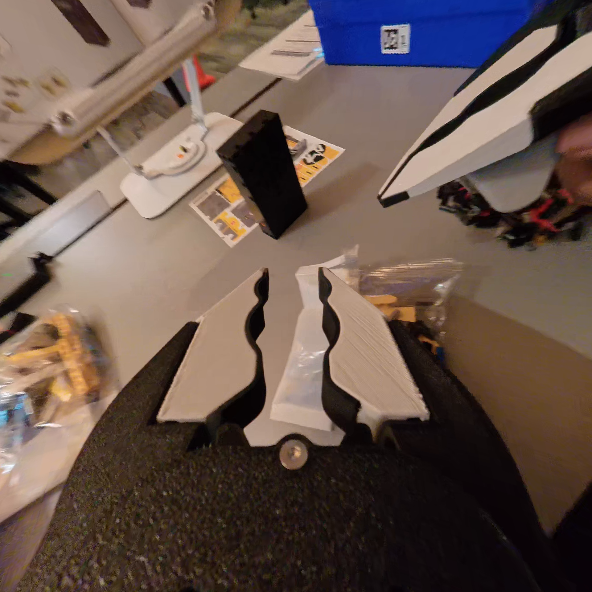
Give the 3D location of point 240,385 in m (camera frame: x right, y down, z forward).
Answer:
(-0.016, 0.025, 0.070)

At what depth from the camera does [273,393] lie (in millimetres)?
207

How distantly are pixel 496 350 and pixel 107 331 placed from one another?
0.385 m

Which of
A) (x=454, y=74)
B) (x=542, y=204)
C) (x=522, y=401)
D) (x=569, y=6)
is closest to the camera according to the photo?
(x=569, y=6)

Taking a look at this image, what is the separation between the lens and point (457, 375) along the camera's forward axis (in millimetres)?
177

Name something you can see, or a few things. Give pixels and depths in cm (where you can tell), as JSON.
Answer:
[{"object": "clear plastic bag strip", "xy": [304, 362]}, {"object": "grey table", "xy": [368, 112], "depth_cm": 34.1}, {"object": "black block", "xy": [262, 173], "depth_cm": 22.3}, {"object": "blue bin", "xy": [416, 32], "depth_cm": 32.1}, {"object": "yellow printed sheet", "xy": [320, 154], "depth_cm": 33.1}]

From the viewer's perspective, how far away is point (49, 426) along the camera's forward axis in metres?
0.226

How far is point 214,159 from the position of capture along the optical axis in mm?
395

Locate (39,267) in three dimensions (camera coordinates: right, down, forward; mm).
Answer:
(-394, -44, 381)

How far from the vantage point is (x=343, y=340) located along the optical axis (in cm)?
8.6

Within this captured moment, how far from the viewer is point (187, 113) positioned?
0.513m

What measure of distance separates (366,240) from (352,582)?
24.2cm

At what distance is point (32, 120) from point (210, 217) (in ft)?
0.593

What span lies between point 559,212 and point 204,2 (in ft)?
1.352

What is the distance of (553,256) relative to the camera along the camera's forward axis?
193 mm

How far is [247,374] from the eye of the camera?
7.4 centimetres

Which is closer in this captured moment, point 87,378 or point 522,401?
point 522,401

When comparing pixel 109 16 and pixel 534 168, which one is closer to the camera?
pixel 534 168
